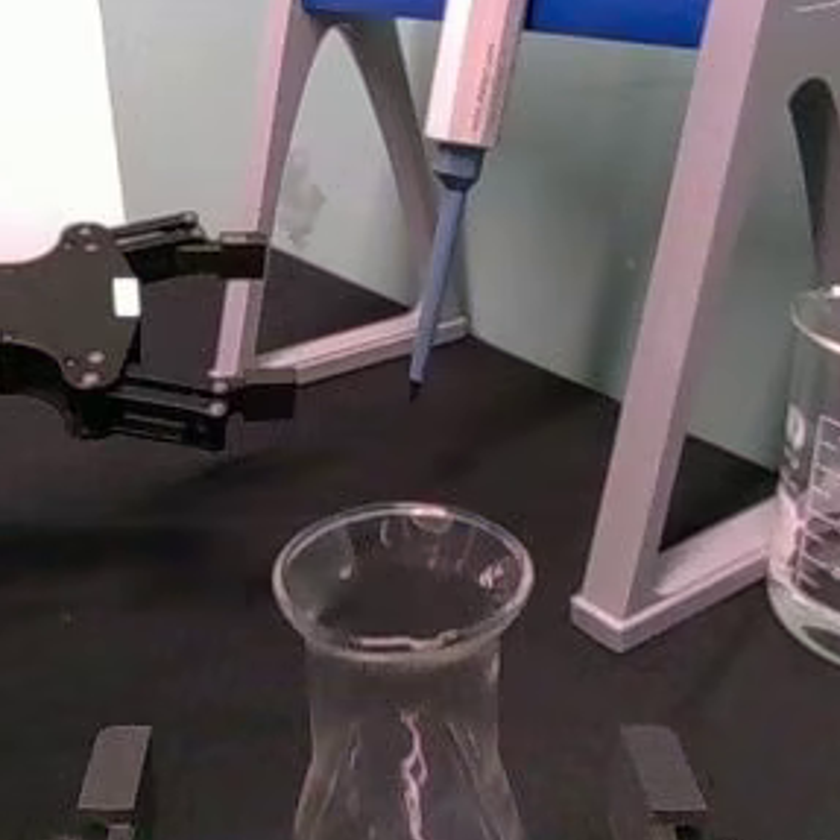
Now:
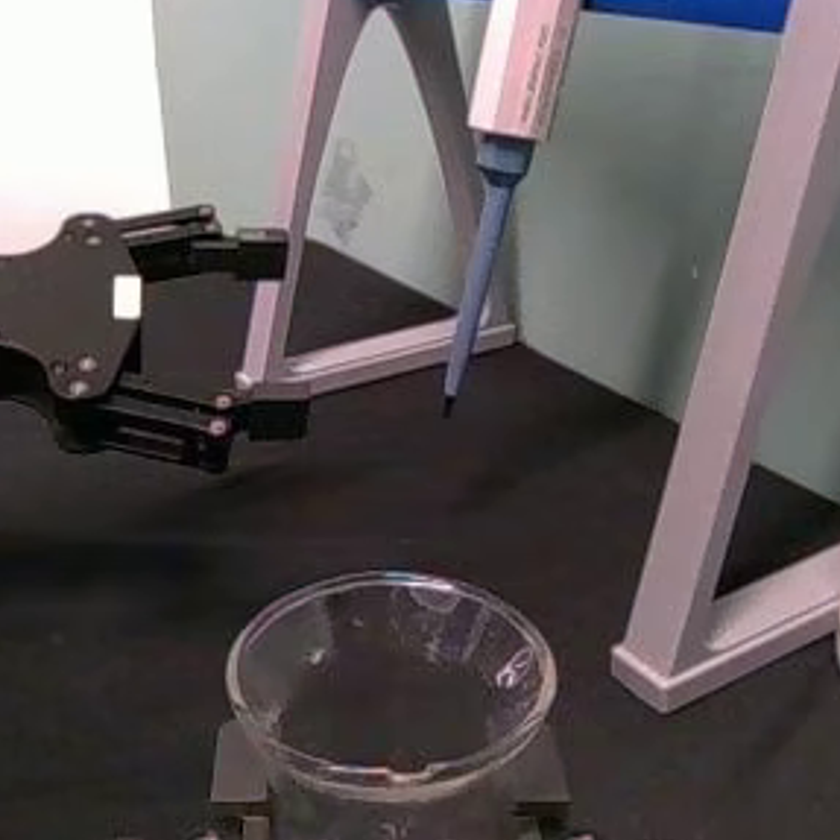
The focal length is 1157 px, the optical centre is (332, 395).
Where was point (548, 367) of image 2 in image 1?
[498, 356]
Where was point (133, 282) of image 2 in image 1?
[131, 283]
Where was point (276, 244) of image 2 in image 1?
[256, 246]
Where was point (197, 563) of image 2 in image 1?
[188, 545]
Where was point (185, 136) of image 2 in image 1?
[136, 151]
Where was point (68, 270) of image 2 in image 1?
[71, 275]
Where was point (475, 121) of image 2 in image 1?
[431, 131]
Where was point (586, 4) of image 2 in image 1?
[527, 25]
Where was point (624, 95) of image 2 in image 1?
[560, 104]
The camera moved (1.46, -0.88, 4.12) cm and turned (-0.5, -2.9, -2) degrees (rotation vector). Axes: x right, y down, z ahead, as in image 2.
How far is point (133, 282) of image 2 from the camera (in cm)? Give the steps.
In image 1: (131, 283)
Lens distortion: small
Corrected for the turn = (131, 283) rotated by (0.5, 2.9, 2) degrees = (195, 268)
Parallax in x = 195 - 133 = 62 px
Pixels from centre = 195 - 332 = -137 px
Depth = (focal length * move right - pixels from centre * move ahead) / parallax = (1157 * 1.46 - (-137) * 4.12) / 62 = (1689.22 - (-564.44)) / 62 = 2253.66 / 62 = 36.3 cm
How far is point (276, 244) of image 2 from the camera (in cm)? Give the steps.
In image 1: (256, 246)
Lens distortion: small
Corrected for the turn = (256, 246) rotated by (0.5, 2.9, 2) degrees = (320, 234)
Parallax in x = 320 - 276 = 44 px
Pixels from centre = 320 - 332 = -12 px
Depth = (focal length * move right - pixels from centre * move ahead) / parallax = (1157 * 1.46 - (-12) * 4.12) / 44 = (1689.22 - (-49.44)) / 44 = 1738.66 / 44 = 39.5 cm
